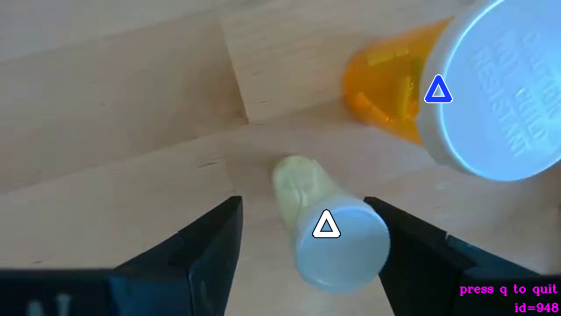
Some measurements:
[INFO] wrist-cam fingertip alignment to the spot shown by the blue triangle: right by 23 mm, up by 48 mm
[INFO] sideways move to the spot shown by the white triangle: right by 1 mm
